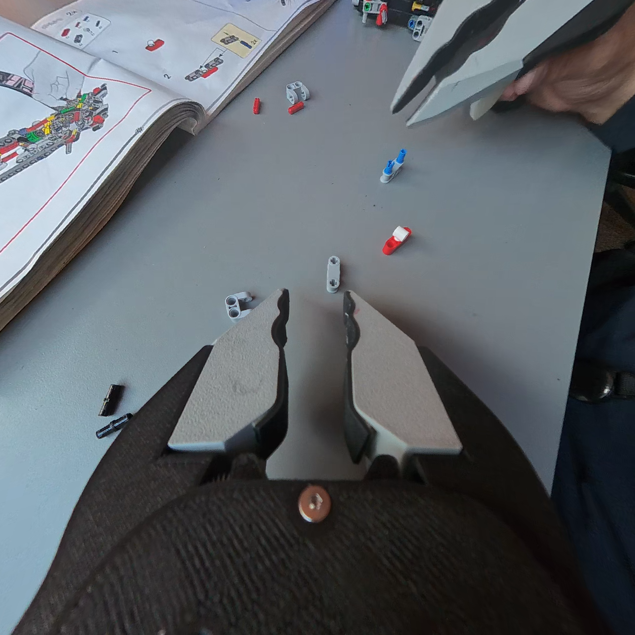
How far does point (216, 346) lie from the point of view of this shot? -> 9.3 centimeters
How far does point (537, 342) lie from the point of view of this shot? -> 17.1 centimeters
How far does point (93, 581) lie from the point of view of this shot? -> 4.1 centimeters
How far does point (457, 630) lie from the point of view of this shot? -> 3.7 centimeters
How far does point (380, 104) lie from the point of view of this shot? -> 24.1 centimeters
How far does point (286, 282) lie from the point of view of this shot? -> 17.5 centimeters
